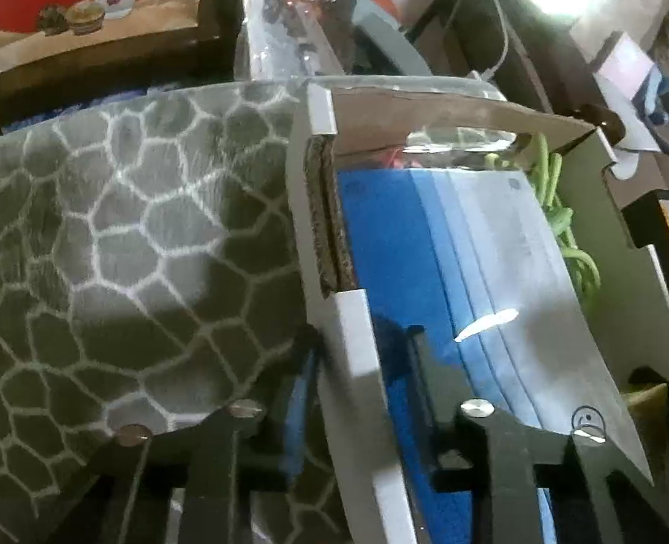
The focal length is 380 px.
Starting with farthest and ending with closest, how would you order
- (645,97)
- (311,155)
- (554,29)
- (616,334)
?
(645,97) → (554,29) → (616,334) → (311,155)

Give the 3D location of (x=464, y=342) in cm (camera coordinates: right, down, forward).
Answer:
(4.6, 2.6, 12.8)

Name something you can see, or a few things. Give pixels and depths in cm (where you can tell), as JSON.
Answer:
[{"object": "blue-and-white pouch", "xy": [461, 264], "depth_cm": 14.0}, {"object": "white cardboard box", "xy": [357, 337], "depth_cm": 10.2}, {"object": "grey honeycomb-patterned blanket", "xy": [57, 276], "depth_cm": 13.9}, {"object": "coiled green cable", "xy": [565, 215]}]

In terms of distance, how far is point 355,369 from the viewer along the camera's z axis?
0.328 ft

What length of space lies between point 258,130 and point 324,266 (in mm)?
105

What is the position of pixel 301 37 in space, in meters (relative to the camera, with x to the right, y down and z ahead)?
(-0.048, -0.310, 0.432)

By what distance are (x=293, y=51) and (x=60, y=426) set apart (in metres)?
0.461

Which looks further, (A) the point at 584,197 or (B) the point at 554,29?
(B) the point at 554,29

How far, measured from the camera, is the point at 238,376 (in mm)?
149

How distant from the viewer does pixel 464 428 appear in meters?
0.076

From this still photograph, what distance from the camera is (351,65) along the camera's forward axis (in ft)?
1.425

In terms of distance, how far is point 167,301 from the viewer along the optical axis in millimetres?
150

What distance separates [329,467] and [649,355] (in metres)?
0.180

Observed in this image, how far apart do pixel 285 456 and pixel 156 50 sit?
1.711ft

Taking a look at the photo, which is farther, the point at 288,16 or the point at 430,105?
the point at 288,16

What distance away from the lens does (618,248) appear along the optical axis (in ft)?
0.559

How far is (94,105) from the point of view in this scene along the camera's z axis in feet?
1.556

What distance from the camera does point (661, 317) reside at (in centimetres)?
14.6
